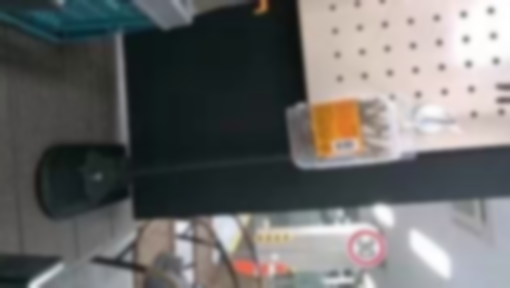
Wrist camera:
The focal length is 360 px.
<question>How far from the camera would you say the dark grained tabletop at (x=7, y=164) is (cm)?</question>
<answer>33.1 cm</answer>
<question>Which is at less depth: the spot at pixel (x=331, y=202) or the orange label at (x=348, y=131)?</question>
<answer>the orange label at (x=348, y=131)</answer>
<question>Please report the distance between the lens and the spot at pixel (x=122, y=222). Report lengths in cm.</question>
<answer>52.8 cm</answer>
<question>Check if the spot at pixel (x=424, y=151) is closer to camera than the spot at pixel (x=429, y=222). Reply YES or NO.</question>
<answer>YES</answer>
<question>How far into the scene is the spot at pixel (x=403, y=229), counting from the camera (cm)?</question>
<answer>457.9 cm</answer>
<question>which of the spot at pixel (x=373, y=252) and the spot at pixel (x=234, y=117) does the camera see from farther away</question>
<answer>the spot at pixel (x=373, y=252)</answer>
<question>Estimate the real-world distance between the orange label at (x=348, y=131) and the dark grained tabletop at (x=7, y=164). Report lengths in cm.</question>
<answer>33.0 cm</answer>
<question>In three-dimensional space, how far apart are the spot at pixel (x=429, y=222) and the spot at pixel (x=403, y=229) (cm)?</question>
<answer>37.7 cm</answer>
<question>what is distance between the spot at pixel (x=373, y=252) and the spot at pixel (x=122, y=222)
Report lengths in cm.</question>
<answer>457.8 cm</answer>
